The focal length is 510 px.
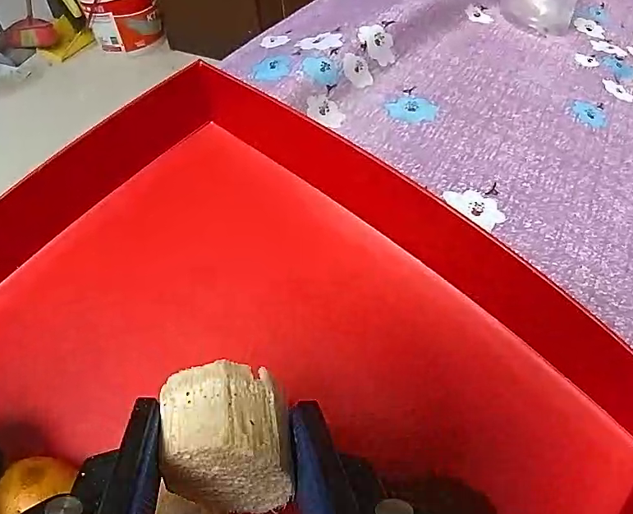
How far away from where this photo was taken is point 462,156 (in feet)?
0.746

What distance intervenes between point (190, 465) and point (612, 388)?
0.432ft

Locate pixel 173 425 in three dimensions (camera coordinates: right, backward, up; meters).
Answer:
(-0.030, -0.102, -0.037)

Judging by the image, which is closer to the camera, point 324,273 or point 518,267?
point 518,267

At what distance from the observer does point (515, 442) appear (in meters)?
0.146

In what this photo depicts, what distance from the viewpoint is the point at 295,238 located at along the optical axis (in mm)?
185

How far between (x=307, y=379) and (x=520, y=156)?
152 millimetres

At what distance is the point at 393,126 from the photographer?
239mm

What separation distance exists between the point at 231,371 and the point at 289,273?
0.234 feet

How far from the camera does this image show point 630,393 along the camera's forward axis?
136mm

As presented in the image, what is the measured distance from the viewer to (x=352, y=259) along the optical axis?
0.181 m

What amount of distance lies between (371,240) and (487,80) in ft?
0.474

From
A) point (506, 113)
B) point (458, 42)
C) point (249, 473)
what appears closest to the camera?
point (249, 473)

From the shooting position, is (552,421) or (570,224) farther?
(570,224)

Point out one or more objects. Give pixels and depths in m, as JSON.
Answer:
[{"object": "red tray", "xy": [82, 176], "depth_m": 0.178}, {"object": "pale fruit chunk", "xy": [223, 435], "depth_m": 0.098}]

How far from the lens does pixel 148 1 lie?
1.518 meters

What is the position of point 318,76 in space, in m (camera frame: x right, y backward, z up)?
(0.004, -0.242, 0.090)

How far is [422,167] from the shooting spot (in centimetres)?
22.3
